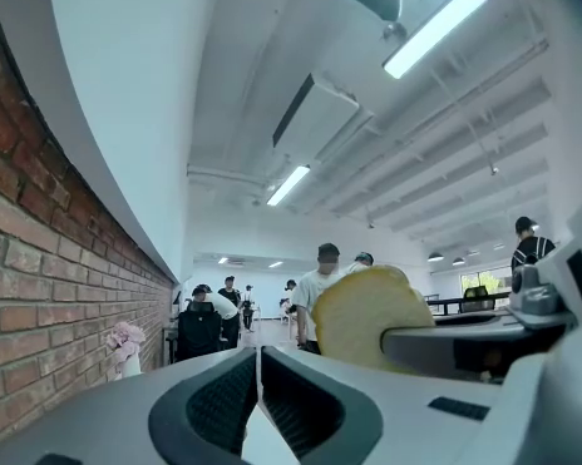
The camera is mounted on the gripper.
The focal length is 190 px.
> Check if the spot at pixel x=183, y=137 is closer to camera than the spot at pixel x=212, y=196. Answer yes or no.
Yes.
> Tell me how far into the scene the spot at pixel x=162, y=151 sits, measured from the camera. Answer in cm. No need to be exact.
78
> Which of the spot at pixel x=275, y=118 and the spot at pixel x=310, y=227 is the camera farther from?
spot at pixel x=310, y=227
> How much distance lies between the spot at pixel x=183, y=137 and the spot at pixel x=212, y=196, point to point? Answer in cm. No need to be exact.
191
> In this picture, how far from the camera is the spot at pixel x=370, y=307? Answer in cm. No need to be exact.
15
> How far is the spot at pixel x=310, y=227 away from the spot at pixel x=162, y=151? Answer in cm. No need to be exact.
397
